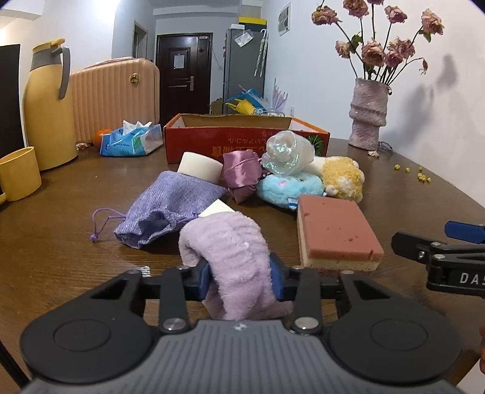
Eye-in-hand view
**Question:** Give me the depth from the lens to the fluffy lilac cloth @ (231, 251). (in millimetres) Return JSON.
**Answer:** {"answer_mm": 128}

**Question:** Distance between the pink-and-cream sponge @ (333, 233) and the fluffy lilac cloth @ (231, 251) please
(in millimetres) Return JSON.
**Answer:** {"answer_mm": 108}

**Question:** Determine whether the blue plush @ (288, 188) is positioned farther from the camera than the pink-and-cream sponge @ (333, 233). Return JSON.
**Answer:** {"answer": true}

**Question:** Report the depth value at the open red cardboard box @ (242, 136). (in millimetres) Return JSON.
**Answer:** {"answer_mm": 411}

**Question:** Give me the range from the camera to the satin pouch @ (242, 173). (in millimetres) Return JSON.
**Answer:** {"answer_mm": 278}

